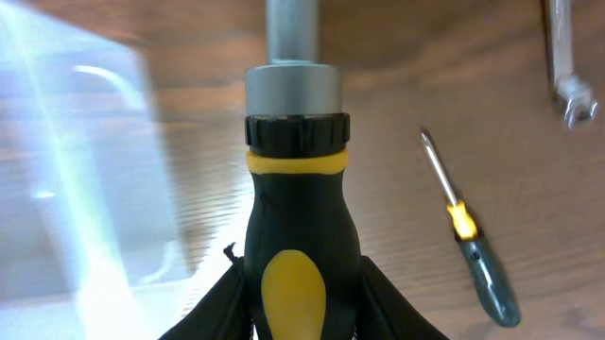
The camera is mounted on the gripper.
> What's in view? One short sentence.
There is a thick black-and-yellow handle with a grey metal end, a small screwdriver, a metal tool at the top right and something translucent on the left, all over a brown surface.
> Tell me which of the surface at 377,66 and the thick black-and-yellow handle at 295,237 is more distant from the lens.
the surface at 377,66
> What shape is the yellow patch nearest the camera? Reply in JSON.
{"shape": "oval"}
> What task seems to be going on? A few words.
Picking up a hand tool
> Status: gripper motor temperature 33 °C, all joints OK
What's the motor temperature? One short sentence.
The gripper motor is at 33 °C.
> Depth of the surface at 540,245 from the viewer (centimeters)?
21.0cm
